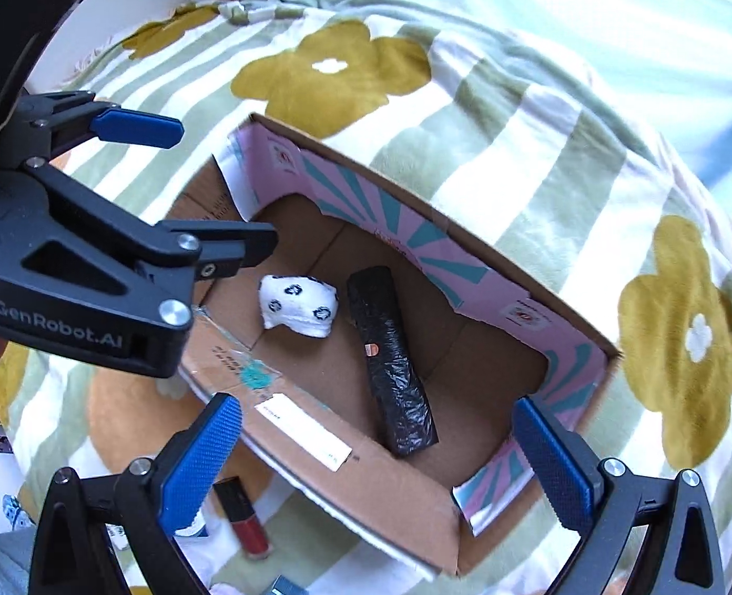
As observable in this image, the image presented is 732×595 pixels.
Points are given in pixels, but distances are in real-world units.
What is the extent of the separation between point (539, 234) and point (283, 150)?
24.0 cm

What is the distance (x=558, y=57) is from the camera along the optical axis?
0.31 meters

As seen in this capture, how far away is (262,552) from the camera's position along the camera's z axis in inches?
8.05

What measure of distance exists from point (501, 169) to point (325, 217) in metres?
0.19

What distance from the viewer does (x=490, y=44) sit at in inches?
13.00

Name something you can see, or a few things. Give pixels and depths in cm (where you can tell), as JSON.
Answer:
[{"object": "tube", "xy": [245, 517], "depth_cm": 21.4}, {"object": "roll", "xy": [393, 362], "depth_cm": 24.6}, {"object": "sock", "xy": [298, 304]}]

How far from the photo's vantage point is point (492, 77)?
1.030 ft

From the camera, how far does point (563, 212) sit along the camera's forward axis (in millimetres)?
271

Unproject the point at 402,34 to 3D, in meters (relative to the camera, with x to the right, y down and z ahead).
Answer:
(0.048, -0.391, 0.352)

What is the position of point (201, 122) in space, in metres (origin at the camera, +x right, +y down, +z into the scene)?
(-0.225, -0.236, 0.343)

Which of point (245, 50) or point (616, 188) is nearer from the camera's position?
point (616, 188)

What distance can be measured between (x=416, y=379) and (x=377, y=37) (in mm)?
474

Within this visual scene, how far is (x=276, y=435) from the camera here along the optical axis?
0.558ft

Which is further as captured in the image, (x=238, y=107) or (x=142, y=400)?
(x=238, y=107)

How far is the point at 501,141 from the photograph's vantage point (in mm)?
300

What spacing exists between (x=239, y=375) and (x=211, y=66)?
50.6cm

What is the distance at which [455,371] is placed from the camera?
25.7 cm
